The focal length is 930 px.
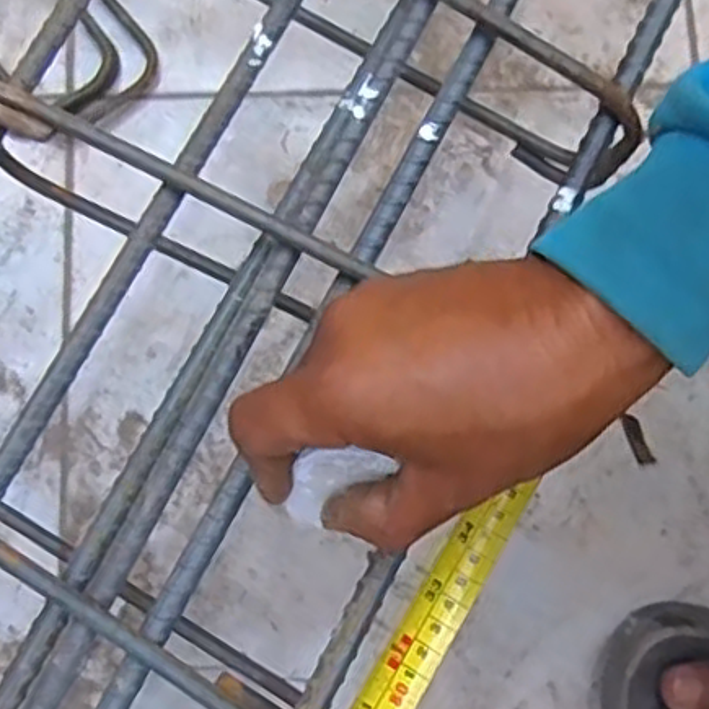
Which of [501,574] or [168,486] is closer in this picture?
[168,486]

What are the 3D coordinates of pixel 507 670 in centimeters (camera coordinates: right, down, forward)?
(8.5, 17.8, 53.7)

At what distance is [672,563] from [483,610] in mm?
115

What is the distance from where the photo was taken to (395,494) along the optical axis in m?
0.301

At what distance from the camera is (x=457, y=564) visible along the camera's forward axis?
36.3cm

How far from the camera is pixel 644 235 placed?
265 millimetres

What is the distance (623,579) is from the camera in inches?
21.84

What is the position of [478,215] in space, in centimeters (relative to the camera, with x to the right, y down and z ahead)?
(7.7, -8.6, 58.4)

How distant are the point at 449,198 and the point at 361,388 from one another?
1.103 feet

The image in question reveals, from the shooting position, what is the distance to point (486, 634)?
0.539 meters

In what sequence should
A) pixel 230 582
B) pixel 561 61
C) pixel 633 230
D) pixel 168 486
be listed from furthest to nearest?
1. pixel 230 582
2. pixel 561 61
3. pixel 168 486
4. pixel 633 230

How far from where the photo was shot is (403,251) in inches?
22.63

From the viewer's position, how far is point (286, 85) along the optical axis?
0.585 m

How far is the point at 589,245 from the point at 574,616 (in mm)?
331

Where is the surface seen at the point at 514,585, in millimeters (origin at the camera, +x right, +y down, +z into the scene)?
(91, 132, 546)

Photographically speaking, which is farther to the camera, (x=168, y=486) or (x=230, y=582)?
(x=230, y=582)

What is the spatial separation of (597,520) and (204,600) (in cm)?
23.3

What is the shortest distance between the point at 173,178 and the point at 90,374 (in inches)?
8.88

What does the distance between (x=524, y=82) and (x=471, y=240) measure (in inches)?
4.42

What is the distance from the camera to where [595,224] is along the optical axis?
0.918 feet

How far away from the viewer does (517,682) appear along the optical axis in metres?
0.537

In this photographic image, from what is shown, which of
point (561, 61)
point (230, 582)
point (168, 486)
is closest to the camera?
point (168, 486)

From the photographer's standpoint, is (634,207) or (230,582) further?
(230,582)
